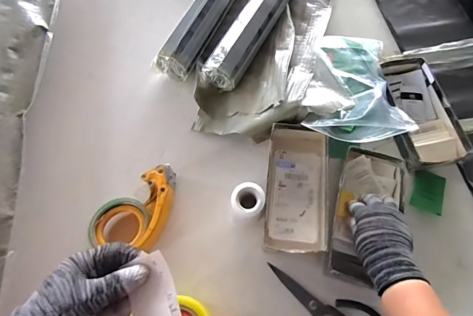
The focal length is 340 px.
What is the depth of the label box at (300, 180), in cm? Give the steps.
Edges: (298, 126), (292, 253)
Physical size ≈ 22.4 cm
Size in pixels = √((298 − 292)² + (253 − 126)²) = 127 px
Distance from the camera = focal length × physical size / size in pixels = 340 × 22.4 / 127 = 60.0 cm
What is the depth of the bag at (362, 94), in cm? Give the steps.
Edges: (301, 124), (417, 125)
Physical size ≈ 23.3 cm
Size in pixels = √((417 − 301)² + (125 − 124)²) = 116 px
Distance from the camera = focal length × physical size / size in pixels = 340 × 23.3 / 116 = 68.3 cm
